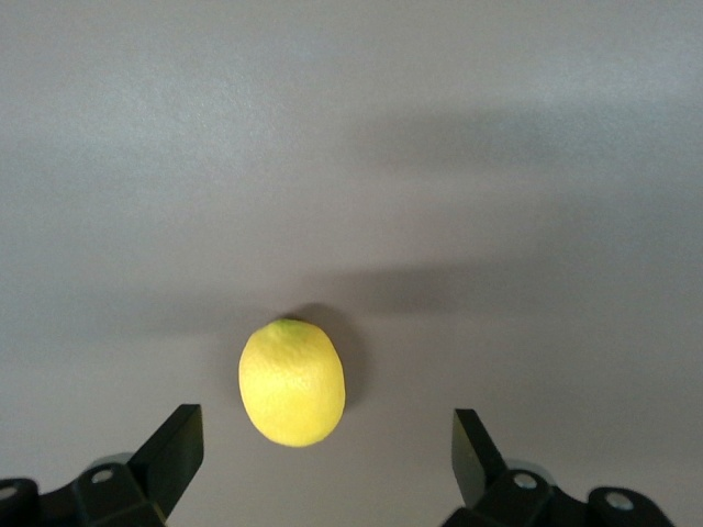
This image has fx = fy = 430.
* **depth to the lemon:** 9.2 inches
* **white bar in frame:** no
